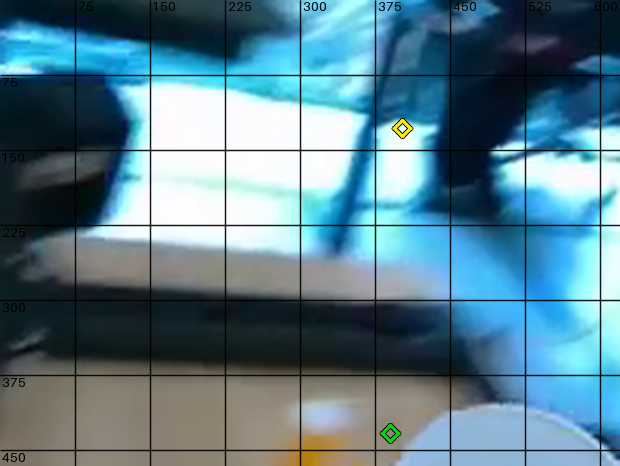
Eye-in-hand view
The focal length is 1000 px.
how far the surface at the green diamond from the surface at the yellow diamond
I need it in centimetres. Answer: 286 centimetres
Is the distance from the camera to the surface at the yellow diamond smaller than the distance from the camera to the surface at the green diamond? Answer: no
